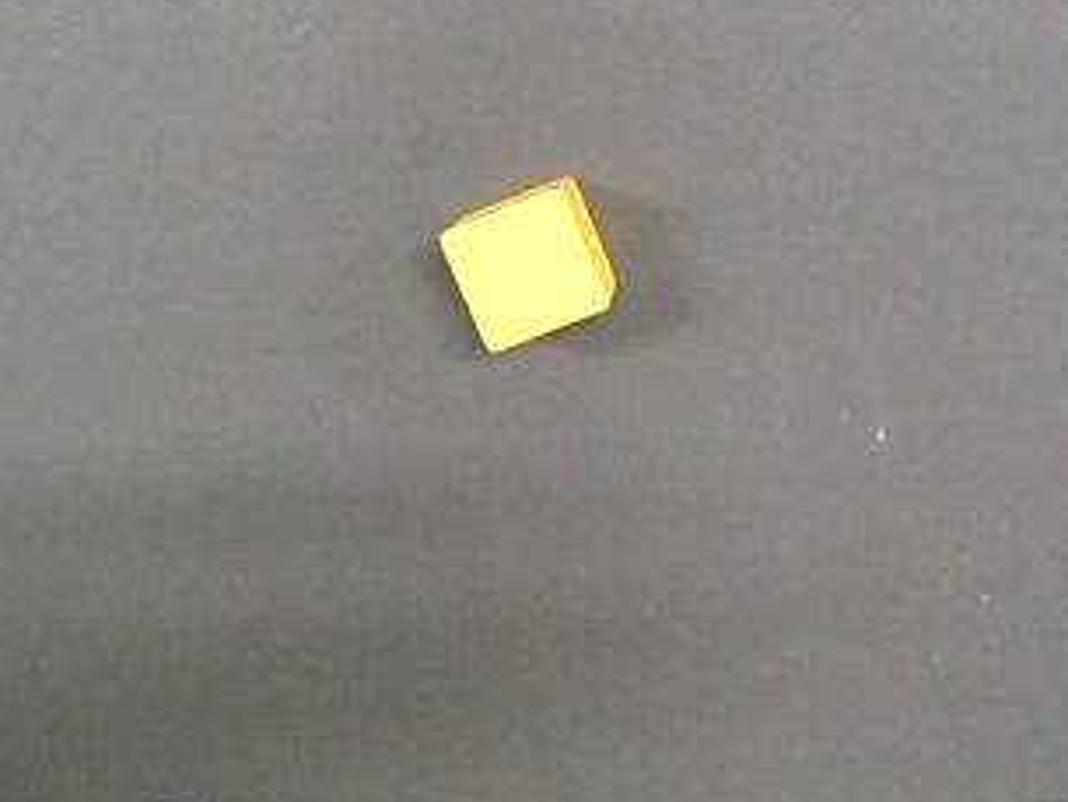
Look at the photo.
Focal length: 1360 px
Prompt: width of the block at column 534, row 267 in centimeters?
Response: 5.4 centimeters

